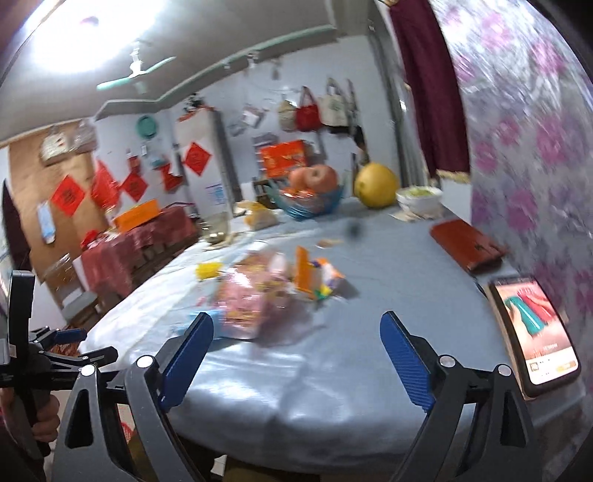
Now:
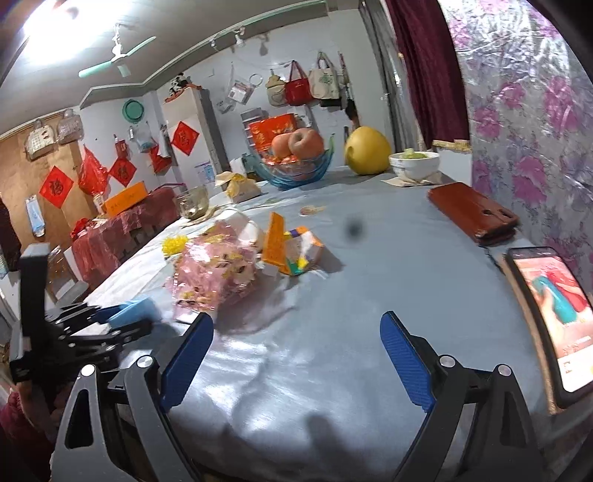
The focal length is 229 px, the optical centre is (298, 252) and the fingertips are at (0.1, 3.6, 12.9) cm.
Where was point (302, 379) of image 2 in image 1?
[332, 378]
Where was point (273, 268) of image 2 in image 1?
[303, 294]
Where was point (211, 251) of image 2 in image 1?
[250, 278]
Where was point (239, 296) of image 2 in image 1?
[275, 315]
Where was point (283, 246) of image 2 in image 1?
[308, 275]
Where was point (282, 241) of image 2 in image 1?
[307, 271]
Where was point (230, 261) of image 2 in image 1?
[270, 287]
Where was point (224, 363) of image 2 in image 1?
[267, 368]
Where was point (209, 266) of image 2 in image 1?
[251, 290]
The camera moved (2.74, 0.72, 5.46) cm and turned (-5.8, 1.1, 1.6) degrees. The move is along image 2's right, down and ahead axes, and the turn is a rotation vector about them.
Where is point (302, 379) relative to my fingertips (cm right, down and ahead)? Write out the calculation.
Match in image 1: (332, 378)
Lens distortion: too large to triangulate
Depth ≈ 13.9 cm
Right of the camera ≈ 0.3 cm
Down from the camera ≈ 8.6 cm
Offset = (right, down, depth) - fingertips = (0.3, 8.6, 13.9) - (0.1, 3.6, 12.9) = (0.2, 5.0, 1.0) cm
Between the fingers? no
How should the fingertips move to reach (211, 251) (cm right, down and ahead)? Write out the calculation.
Match in image 1: (250, 278)
Lens distortion: too large to triangulate
Depth ≈ 21.1 cm
Right of the camera ≈ -8.4 cm
Down from the camera ≈ -0.1 cm
Offset = (right, down, depth) - fingertips = (-8.4, -0.1, 21.1) - (0.1, 3.6, 12.9) = (-8.5, -3.7, 8.2) cm
Between the fingers? no
